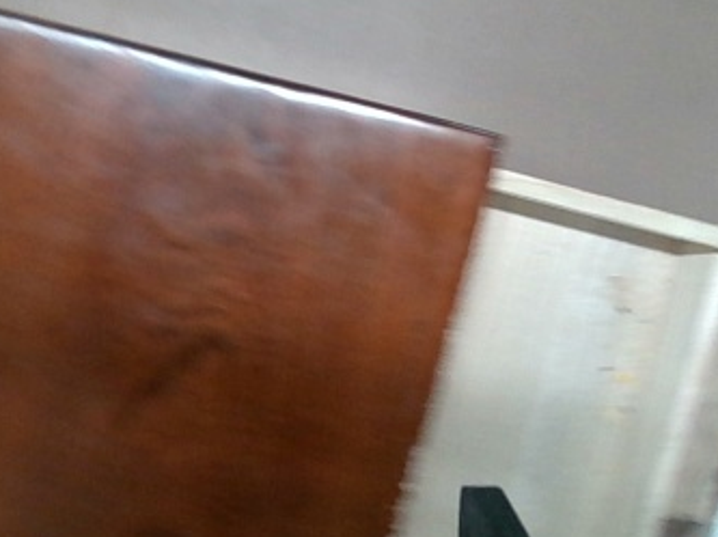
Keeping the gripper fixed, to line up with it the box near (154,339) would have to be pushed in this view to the right.
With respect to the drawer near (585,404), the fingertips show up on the left side of the frame.
